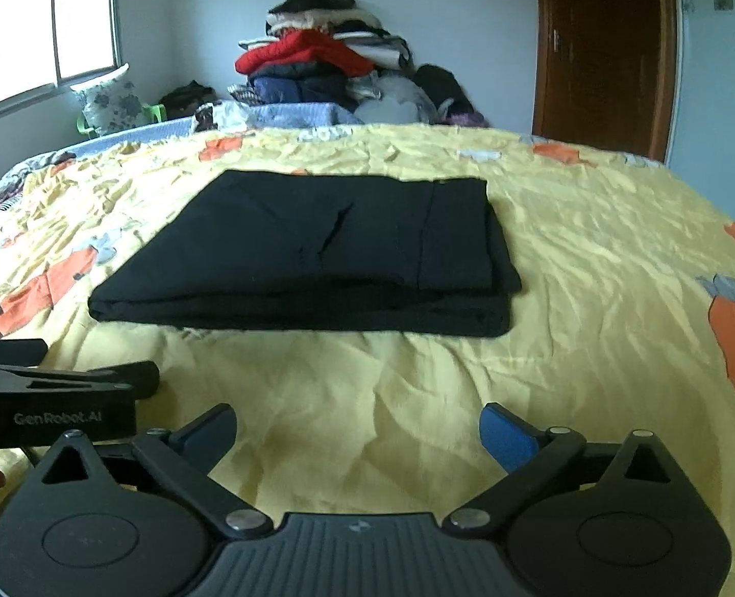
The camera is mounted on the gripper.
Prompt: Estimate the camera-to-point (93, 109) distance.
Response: ~1.582 m

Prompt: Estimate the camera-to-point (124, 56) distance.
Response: ~1.828 m

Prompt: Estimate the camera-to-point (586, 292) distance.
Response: ~0.216 m

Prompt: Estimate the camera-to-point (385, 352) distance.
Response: ~0.186 m

